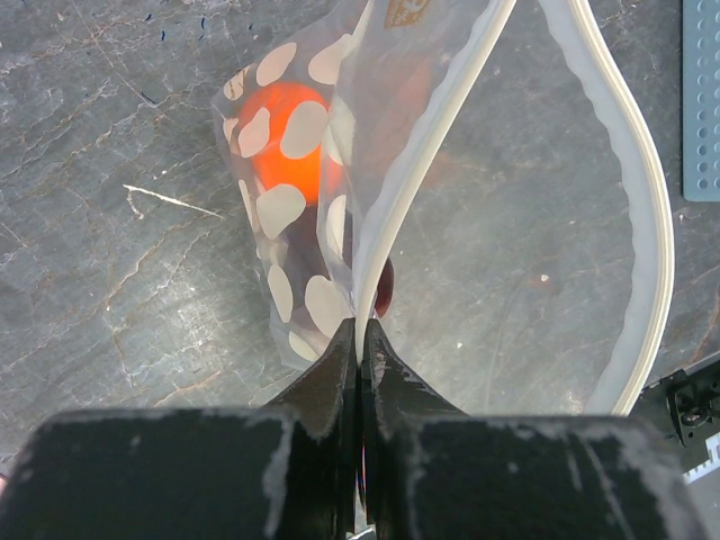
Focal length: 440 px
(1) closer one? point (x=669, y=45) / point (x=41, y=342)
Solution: point (x=41, y=342)
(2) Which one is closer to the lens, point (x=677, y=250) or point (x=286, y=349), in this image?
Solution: point (x=286, y=349)
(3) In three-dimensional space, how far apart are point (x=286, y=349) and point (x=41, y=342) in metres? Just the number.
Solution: 0.167
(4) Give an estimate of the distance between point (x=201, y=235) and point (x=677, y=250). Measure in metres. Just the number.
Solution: 0.433
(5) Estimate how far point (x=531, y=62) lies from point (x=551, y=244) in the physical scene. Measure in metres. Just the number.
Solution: 0.154
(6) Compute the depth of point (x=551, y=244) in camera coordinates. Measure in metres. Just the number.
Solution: 0.386
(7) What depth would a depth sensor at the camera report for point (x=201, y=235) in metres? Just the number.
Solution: 0.315
